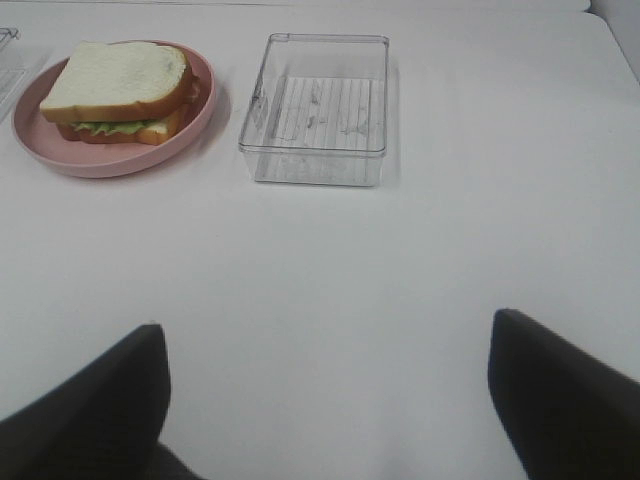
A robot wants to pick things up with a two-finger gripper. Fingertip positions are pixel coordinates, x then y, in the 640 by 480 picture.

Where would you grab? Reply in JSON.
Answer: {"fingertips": [[244, 104], [278, 107]]}

